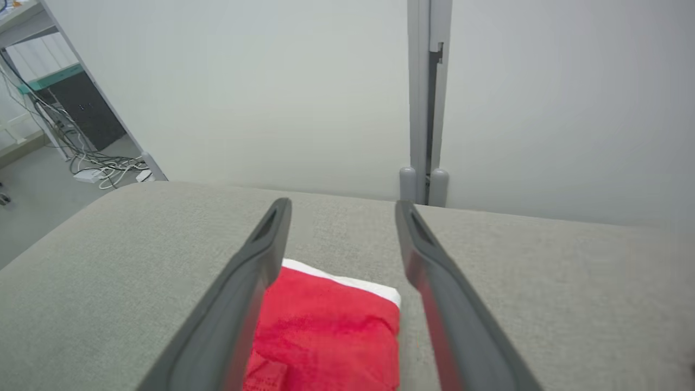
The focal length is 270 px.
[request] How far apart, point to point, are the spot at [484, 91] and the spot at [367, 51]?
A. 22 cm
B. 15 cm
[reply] A. 22 cm
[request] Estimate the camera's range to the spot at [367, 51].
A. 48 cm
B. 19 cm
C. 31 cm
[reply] A. 48 cm
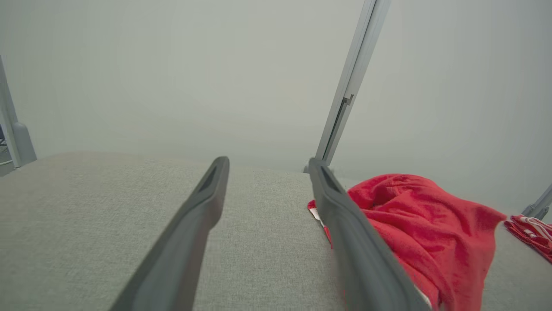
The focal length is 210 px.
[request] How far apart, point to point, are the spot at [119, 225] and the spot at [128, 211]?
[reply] 2 cm
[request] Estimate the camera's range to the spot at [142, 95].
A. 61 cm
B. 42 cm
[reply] A. 61 cm
